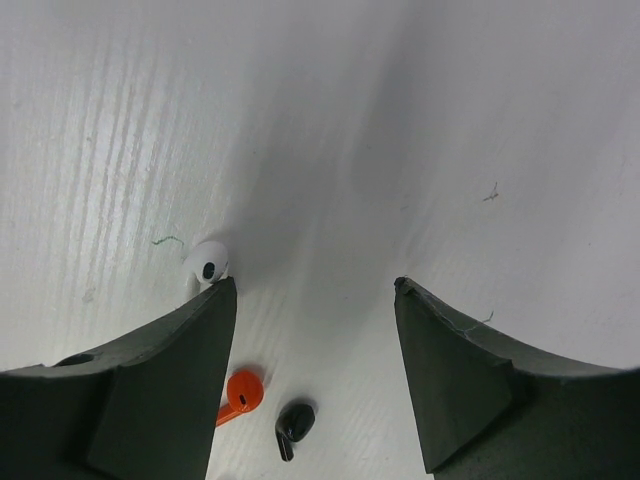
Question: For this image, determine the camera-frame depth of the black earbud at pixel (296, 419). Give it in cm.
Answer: approximately 17.0 cm

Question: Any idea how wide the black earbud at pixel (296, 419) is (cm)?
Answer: approximately 1.4 cm

